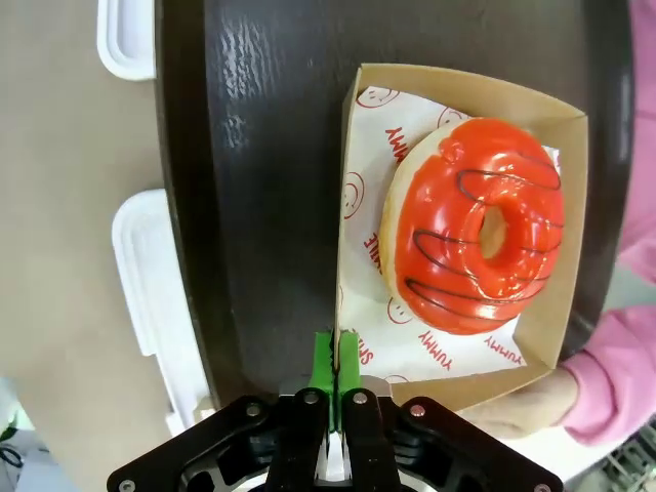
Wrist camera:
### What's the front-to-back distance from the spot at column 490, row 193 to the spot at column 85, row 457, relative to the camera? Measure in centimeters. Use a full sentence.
The distance from the camera to the spot at column 85, row 457 minus the distance to the spot at column 490, row 193 comes out to 30.6 centimetres.

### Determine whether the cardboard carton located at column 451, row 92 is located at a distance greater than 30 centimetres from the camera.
nope

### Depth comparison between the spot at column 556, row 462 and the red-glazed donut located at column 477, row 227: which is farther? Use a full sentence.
Of the two, the spot at column 556, row 462 and the red-glazed donut located at column 477, row 227, the farther is the spot at column 556, row 462.

